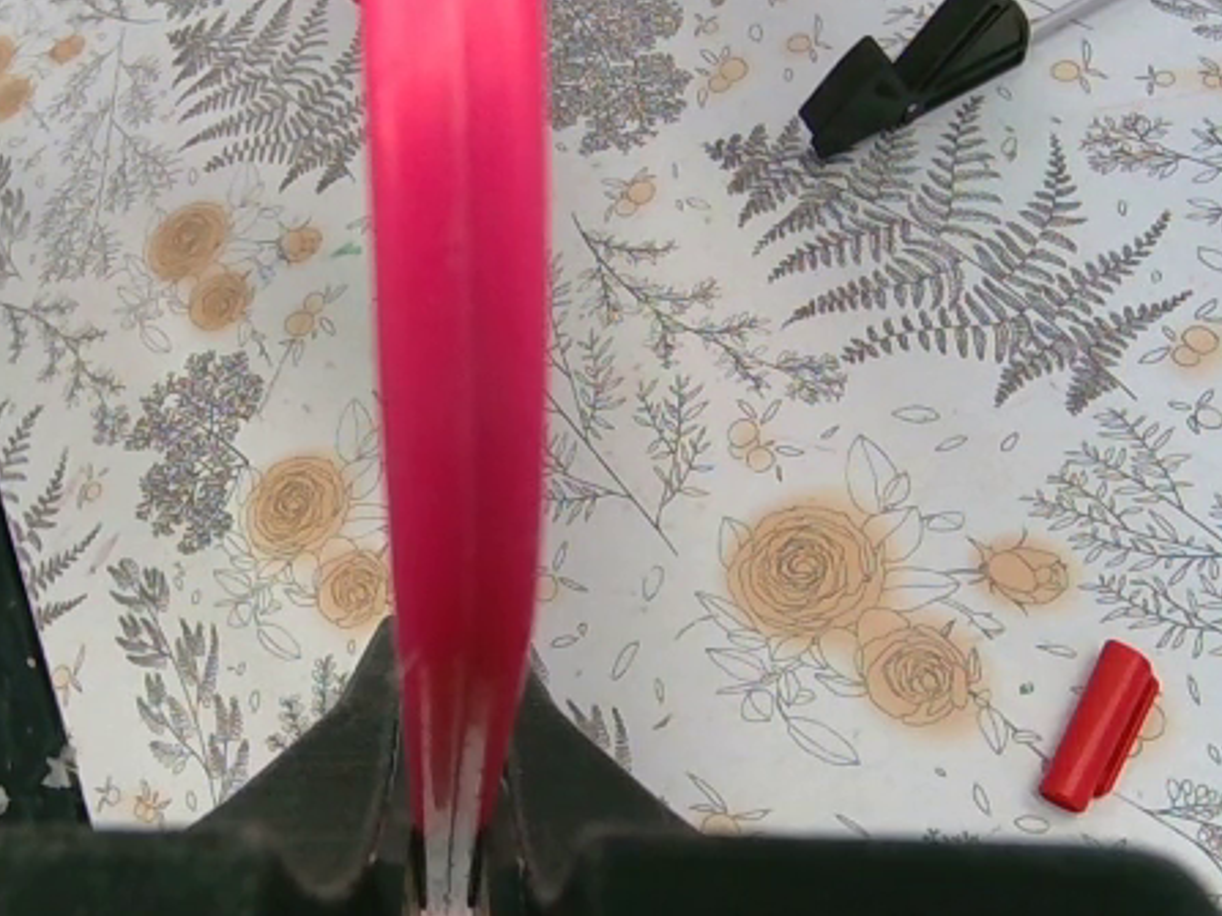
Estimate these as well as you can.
length the red cap please
~4.3 cm.
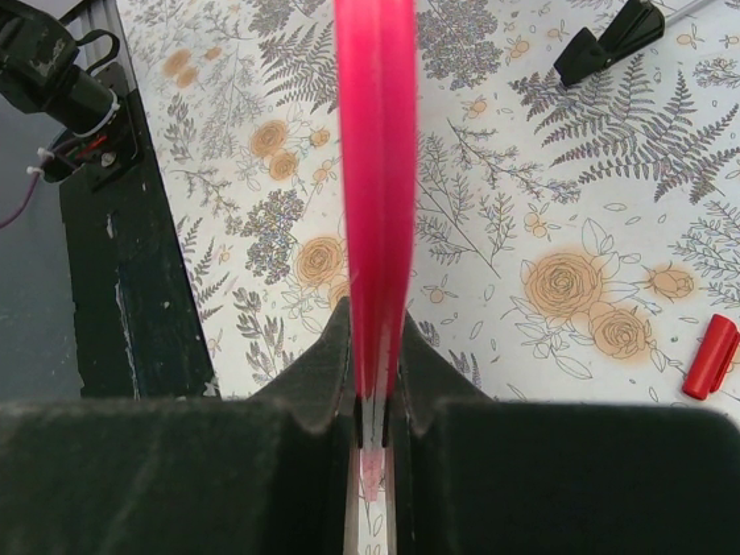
length the red pen cap please
~4.3 cm.
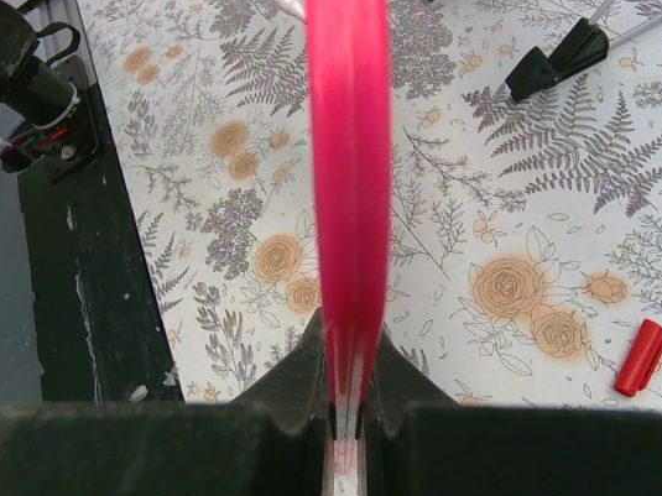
length the small red cap please
~4.2 cm.
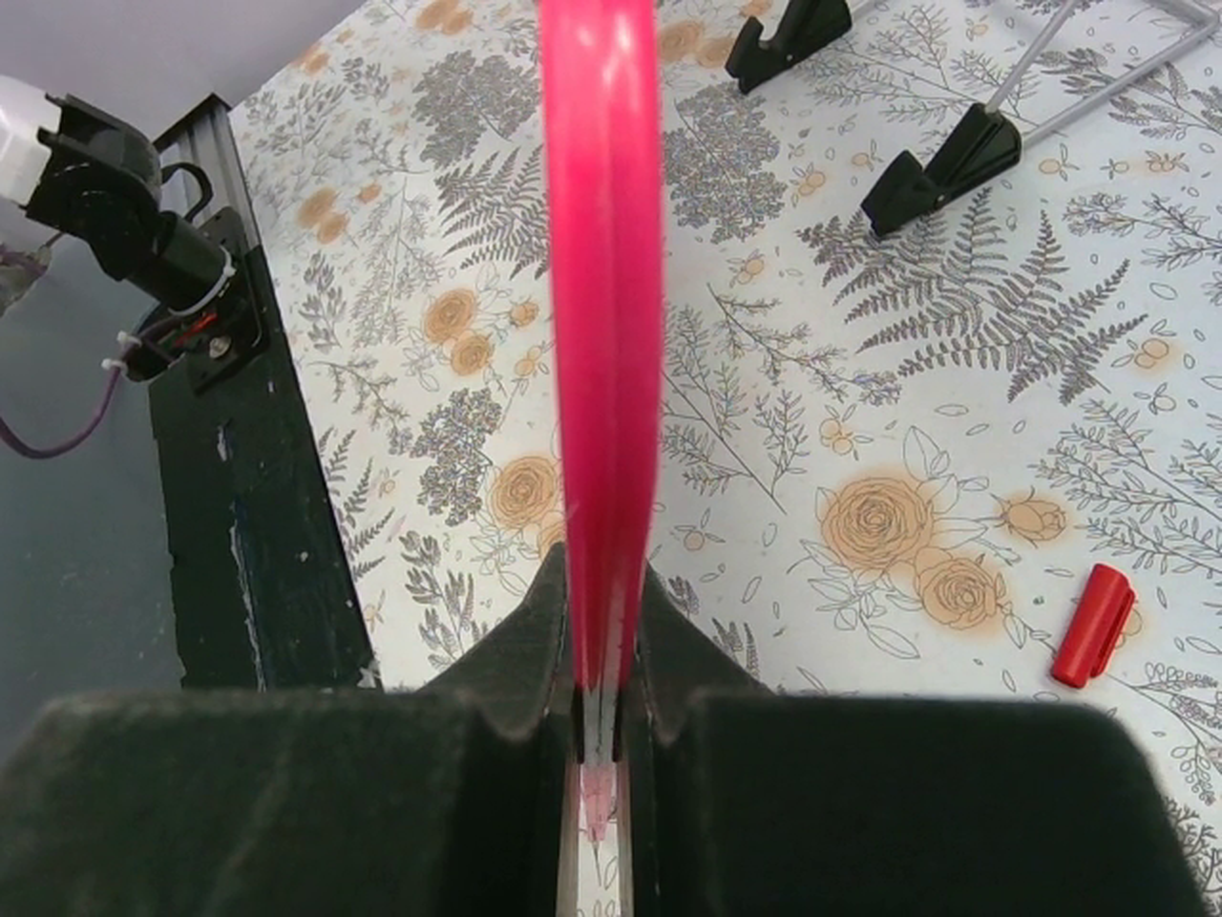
length the red marker cap please
~4.3 cm.
